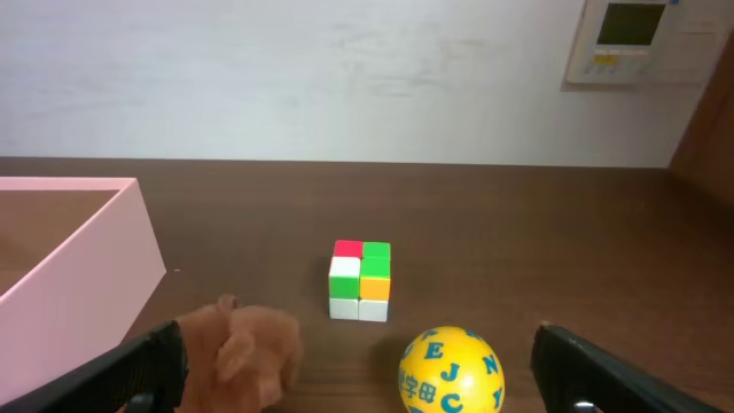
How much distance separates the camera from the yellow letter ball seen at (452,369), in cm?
21.1 cm.
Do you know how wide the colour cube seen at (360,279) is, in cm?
4.8 cm.
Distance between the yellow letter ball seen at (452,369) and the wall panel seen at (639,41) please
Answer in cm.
54.5 cm.
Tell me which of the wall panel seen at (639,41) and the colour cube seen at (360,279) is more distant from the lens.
The wall panel.
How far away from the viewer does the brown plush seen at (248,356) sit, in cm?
21.2 cm.
